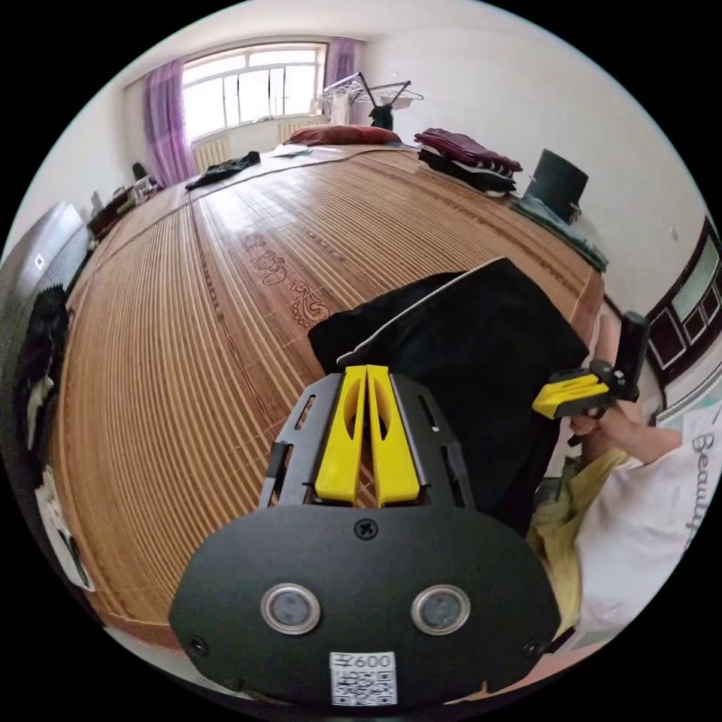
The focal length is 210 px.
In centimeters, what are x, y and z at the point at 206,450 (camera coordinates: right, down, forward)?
(-22.4, 11.4, 23.6)

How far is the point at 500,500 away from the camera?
0.684ft

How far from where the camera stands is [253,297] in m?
0.361

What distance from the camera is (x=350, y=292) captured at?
0.376 metres

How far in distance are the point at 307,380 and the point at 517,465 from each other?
320 millimetres

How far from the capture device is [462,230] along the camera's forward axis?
1.759ft

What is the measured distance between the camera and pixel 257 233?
46.3 centimetres

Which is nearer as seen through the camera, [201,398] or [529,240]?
[201,398]

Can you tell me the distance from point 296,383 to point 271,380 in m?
0.040

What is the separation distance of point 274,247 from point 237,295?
0.536 feet

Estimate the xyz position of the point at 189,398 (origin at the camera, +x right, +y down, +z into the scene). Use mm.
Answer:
(-279, 47, 265)

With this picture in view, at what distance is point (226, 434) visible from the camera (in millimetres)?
251

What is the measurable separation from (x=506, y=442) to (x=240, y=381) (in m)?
0.395

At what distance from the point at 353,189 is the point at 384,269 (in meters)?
0.520

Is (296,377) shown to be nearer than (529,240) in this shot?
Yes

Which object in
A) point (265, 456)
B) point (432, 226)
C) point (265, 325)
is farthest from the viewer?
point (432, 226)

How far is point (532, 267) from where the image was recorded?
496 mm

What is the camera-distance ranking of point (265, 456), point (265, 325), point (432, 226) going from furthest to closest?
point (432, 226)
point (265, 325)
point (265, 456)

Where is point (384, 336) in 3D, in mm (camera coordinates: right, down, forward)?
(24, -42, 271)

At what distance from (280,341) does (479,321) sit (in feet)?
1.048

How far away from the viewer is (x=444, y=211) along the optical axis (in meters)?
0.590

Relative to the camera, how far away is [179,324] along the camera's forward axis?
1.065 feet

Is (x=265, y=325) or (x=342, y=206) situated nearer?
(x=265, y=325)
